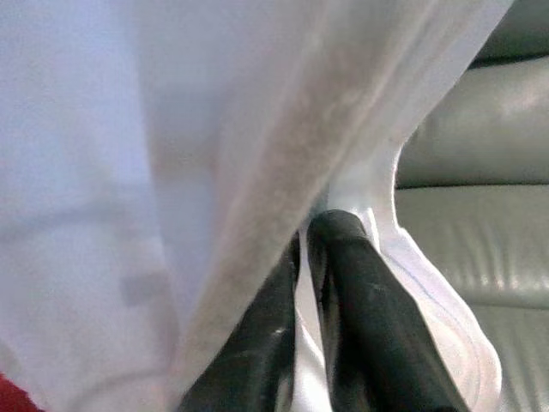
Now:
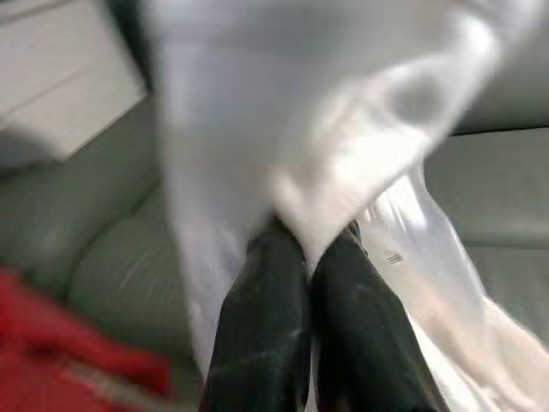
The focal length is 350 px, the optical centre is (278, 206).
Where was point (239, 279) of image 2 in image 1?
on the gripper
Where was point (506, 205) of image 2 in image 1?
[446, 263]
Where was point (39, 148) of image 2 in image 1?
out of view
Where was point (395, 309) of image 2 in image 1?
on the gripper
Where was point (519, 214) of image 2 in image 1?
[457, 272]
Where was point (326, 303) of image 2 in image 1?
on the gripper
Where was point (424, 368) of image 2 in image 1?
on the gripper
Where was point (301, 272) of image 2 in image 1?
on the gripper
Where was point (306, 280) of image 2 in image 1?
on the gripper
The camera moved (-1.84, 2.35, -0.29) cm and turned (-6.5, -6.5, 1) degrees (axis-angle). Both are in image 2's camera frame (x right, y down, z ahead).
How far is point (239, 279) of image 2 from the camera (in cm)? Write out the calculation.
Match in image 1: it moves with the camera, so can't triangulate
Depth ~ 6.5 cm
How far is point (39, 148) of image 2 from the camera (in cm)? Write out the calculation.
Match in image 1: out of view, so can't triangulate
Depth ~ 78.4 cm
